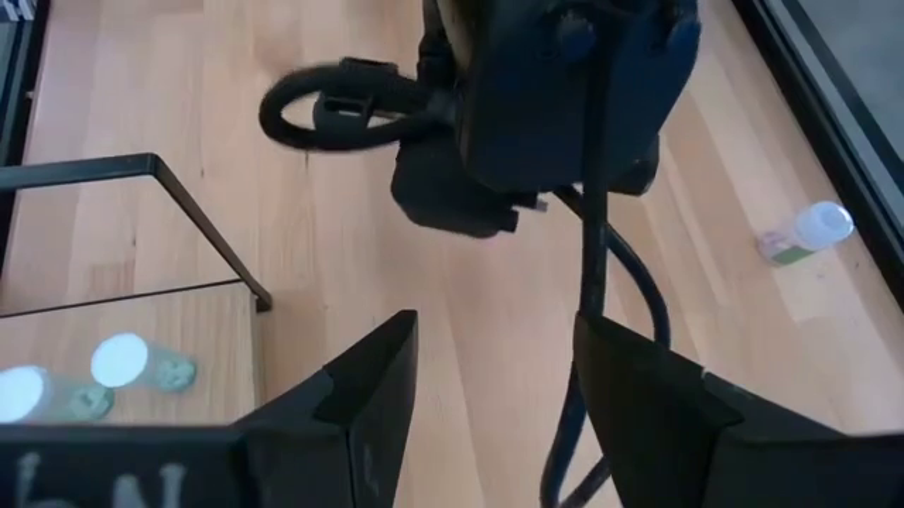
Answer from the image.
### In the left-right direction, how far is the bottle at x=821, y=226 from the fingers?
right 27.4 cm

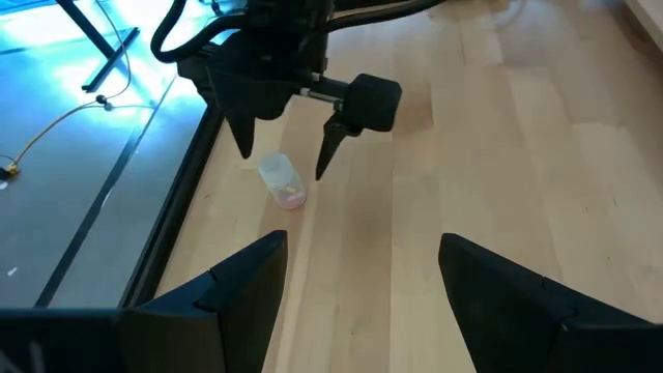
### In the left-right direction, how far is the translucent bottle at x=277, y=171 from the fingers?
left 6.7 cm

